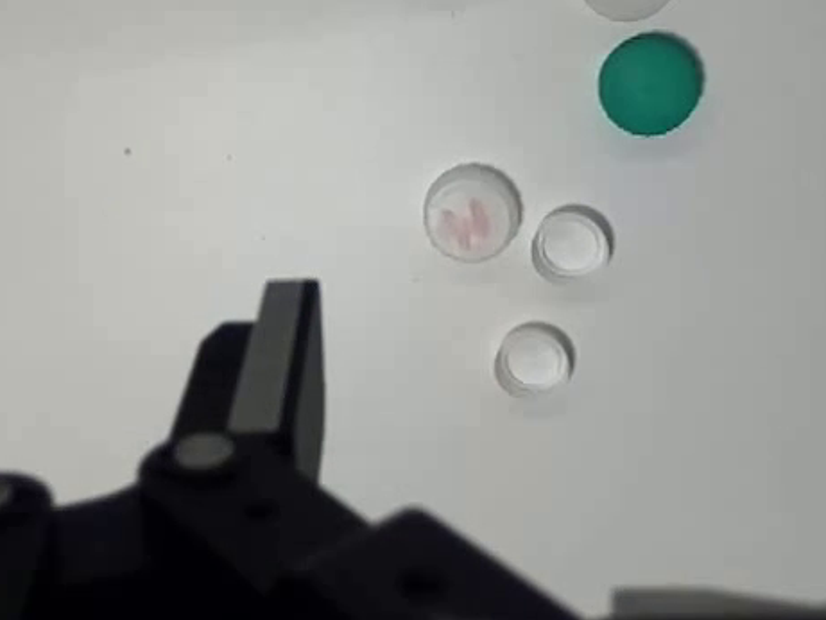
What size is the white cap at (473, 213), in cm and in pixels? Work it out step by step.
True span ≈ 4.2 cm
Endpoints: (473, 163), (473, 262)
Span in the image = 262 - 163 = 99 px
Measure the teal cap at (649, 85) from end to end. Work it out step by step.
True span ≈ 4.2 cm
Endpoints: (613, 122), (689, 46)
Span in the image = √((689 - 613)² + (122 - 46)²) = 107 px
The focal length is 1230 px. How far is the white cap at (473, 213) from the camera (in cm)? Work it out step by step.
Depth = focal length · true span / span in the image = 1230 · 4.2 / 99 = 52.2 cm
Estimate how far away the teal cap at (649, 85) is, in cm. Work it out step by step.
Depth = focal length · true span / span in the image = 1230 · 4.2 / 107 = 48.3 cm
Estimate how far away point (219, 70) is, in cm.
51.3
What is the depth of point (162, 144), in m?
0.526
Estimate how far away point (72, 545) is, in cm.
11.2
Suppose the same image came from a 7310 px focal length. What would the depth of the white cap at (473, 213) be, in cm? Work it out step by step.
Depth = focal length · true span / span in the image = 7310 · 4.2 / 99 = 310.1 cm
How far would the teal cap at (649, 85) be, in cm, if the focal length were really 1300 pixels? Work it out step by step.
Depth = focal length · true span / span in the image = 1300 · 4.2 / 107 = 51.0 cm
